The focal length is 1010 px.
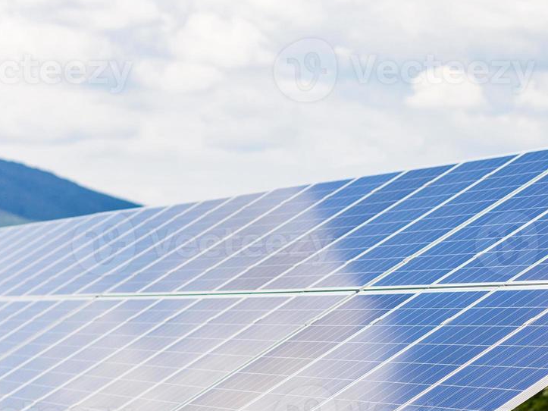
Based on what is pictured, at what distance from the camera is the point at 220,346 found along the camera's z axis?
1145 centimetres

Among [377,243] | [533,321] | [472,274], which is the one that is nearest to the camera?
[533,321]

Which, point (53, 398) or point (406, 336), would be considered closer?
point (406, 336)

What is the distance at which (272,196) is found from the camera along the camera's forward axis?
1768cm

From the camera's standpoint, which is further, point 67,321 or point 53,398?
point 67,321

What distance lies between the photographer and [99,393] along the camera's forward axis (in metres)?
11.7

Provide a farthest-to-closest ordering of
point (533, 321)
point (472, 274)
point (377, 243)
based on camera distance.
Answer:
point (377, 243) > point (472, 274) > point (533, 321)

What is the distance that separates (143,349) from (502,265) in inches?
182

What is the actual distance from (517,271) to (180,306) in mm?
5234

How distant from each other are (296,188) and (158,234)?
9.44ft

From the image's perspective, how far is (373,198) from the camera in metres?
15.0

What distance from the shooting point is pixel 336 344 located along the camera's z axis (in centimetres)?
991

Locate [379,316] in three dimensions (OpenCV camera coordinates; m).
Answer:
(1.08, 1.14, 10.30)

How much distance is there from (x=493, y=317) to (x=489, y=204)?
3485 millimetres

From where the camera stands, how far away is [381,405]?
831 cm

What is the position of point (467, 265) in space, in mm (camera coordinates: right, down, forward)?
(2109, 655, 10866)

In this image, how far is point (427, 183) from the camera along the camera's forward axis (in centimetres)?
1460

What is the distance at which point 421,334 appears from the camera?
31.1 feet

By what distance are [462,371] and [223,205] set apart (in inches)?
421

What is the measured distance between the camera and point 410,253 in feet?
39.4

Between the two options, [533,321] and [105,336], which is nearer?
[533,321]

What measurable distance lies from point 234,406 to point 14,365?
554 centimetres

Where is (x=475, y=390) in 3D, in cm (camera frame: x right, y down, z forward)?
(161, 147, 789)
